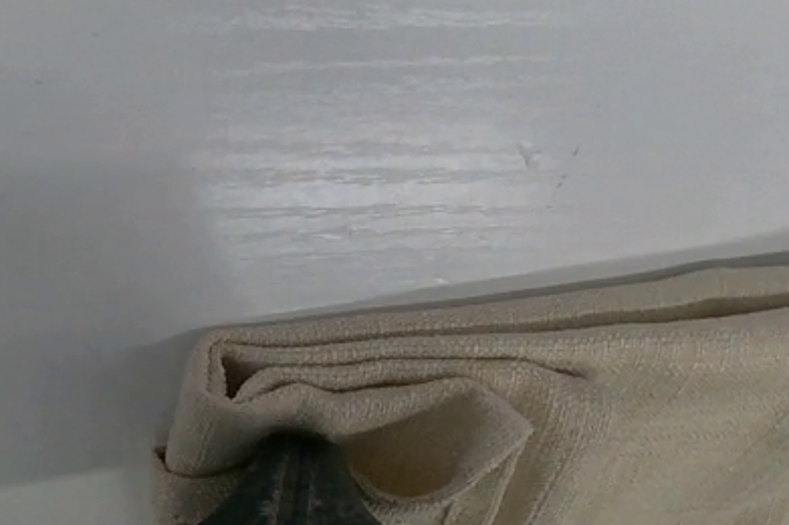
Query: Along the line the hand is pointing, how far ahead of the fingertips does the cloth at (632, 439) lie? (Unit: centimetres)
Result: 1.6 cm
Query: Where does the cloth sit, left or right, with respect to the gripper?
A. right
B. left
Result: A. right
